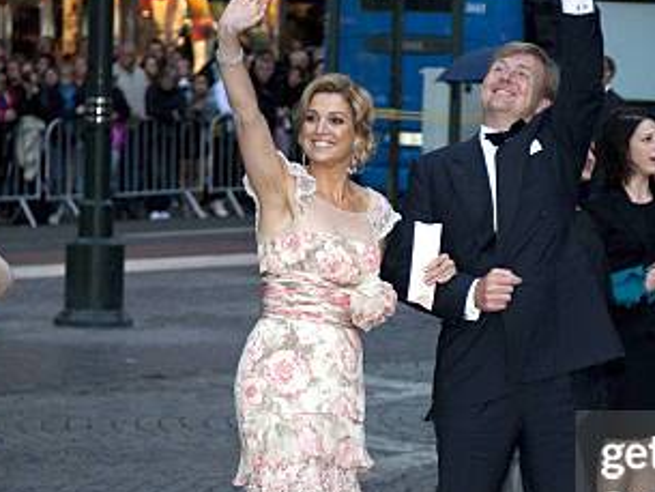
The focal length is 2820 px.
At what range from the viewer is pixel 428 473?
43.2 feet

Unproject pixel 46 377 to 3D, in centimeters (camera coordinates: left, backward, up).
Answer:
(162, -1639, -76)

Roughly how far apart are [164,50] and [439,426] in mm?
23070

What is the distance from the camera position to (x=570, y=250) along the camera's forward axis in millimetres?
7948

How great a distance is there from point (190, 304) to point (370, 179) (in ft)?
27.4

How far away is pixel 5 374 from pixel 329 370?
9.06 m

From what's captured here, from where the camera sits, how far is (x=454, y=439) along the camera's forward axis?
780 cm

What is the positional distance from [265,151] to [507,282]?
74 centimetres

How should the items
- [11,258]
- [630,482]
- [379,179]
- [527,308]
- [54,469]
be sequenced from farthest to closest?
[379,179] → [11,258] → [54,469] → [630,482] → [527,308]

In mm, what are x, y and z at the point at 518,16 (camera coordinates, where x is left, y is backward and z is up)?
(-1899, -28078, 2284)

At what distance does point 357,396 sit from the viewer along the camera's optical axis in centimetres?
766

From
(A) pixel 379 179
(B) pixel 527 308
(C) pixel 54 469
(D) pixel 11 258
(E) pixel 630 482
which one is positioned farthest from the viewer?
(A) pixel 379 179

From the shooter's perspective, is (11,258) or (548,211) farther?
(11,258)

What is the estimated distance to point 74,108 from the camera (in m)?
28.3

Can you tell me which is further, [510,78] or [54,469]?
[54,469]

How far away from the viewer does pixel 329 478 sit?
25.0 ft

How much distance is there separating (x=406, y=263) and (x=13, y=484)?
5324 millimetres

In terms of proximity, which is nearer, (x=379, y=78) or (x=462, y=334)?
(x=462, y=334)

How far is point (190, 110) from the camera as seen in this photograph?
30008 mm

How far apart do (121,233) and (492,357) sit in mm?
19648

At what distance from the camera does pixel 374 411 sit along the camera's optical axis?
602 inches

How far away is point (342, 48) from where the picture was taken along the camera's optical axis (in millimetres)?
28965

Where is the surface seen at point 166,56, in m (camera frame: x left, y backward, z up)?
(1.69, -29.78, 1.98)
